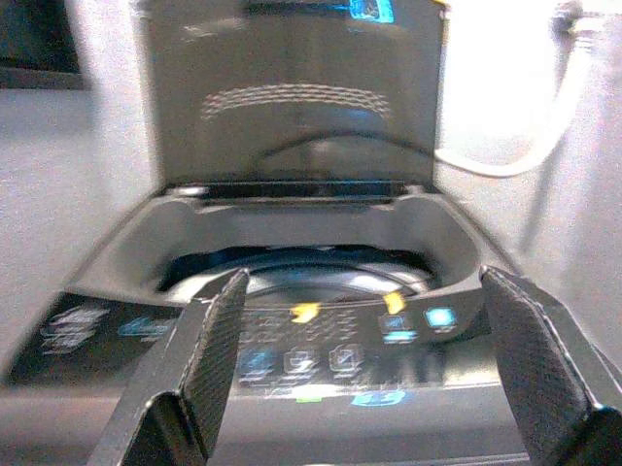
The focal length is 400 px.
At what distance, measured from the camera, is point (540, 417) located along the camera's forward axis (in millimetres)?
77

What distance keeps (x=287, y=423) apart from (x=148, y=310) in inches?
5.93

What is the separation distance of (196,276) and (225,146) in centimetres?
19.9

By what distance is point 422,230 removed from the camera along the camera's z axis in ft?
1.874

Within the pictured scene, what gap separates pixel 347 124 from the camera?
584 mm

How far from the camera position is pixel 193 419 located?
70mm

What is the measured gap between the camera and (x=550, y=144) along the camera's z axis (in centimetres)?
73.7

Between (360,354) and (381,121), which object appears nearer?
(360,354)

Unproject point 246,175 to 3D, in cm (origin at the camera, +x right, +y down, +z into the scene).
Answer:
(-10.2, -8.6, 60.1)

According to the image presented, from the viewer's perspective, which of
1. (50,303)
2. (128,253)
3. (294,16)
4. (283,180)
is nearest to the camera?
(50,303)

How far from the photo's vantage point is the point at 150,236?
506 millimetres

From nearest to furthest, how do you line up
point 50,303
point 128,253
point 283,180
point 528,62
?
point 50,303 → point 128,253 → point 283,180 → point 528,62

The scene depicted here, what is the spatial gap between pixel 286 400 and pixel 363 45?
0.484 metres

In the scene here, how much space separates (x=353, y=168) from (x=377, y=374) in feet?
1.285

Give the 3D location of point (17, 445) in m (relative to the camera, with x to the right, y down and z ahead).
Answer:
(-0.182, 0.132, 0.243)

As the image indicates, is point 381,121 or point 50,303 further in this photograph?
point 381,121

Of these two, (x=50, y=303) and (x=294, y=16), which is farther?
(x=294, y=16)

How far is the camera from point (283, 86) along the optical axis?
564 mm

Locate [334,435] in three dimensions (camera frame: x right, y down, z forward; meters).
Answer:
(0.013, 0.125, 0.241)

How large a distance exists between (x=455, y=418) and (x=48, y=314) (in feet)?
1.024

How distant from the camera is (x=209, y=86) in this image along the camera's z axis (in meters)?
0.558

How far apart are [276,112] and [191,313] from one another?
52.9 centimetres

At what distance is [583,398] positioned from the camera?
6.4cm
